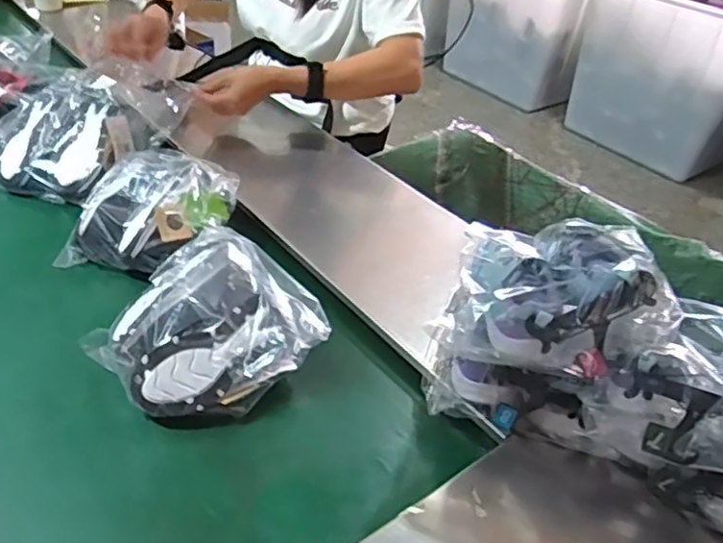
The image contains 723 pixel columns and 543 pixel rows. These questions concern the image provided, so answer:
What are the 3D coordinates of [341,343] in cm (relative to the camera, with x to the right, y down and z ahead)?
(-2.4, 8.3, 74.6)

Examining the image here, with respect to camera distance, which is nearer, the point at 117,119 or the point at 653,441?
the point at 653,441

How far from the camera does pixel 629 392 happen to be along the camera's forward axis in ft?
1.831

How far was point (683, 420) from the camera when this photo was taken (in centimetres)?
53.5

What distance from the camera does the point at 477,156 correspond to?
1.362 meters

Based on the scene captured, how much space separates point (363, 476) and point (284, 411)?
0.108 metres

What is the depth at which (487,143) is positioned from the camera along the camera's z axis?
1348 millimetres

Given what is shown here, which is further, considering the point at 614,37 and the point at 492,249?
the point at 614,37

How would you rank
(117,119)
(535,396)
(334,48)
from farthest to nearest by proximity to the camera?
1. (334,48)
2. (117,119)
3. (535,396)

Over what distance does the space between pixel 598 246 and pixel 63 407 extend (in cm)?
53.8

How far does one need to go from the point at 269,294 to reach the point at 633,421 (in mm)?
356

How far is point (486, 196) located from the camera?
4.478 ft

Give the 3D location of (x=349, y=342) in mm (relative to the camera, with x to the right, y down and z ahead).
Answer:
(-15, 82, 752)

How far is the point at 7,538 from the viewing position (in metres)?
0.523

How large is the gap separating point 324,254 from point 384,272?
0.478 ft

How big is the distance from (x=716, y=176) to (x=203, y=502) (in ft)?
8.228

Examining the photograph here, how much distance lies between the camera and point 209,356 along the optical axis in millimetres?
633

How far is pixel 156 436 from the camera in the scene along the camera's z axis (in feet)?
2.025

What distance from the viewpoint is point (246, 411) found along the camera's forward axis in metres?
0.644

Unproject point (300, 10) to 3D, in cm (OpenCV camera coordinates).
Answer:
(-11.3, -47.5, 116.7)

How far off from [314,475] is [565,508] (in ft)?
0.856

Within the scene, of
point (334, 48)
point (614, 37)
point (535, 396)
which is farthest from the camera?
point (614, 37)

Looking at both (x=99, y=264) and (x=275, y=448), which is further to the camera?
(x=99, y=264)
